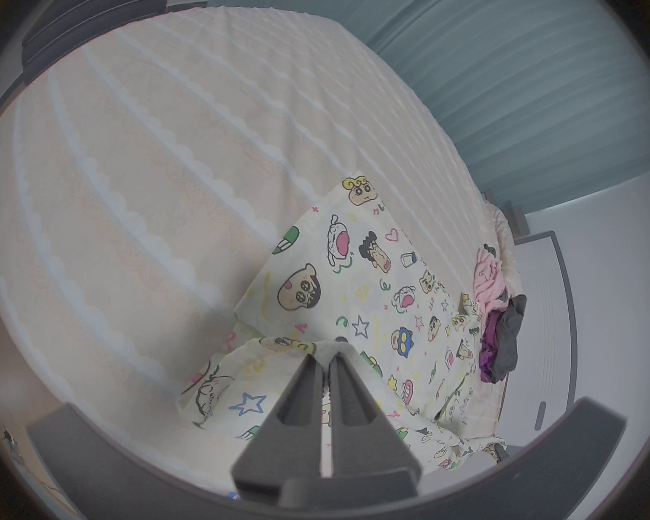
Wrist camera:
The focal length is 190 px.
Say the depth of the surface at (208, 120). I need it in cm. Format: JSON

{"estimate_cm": 15.6}

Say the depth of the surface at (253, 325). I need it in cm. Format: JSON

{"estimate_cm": 14.4}

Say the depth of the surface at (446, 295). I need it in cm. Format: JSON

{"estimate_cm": 33.7}

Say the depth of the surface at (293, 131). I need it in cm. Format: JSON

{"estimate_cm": 21.6}

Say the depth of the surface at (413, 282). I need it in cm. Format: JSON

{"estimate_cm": 28.6}

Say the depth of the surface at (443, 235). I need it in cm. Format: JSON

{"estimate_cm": 40.4}

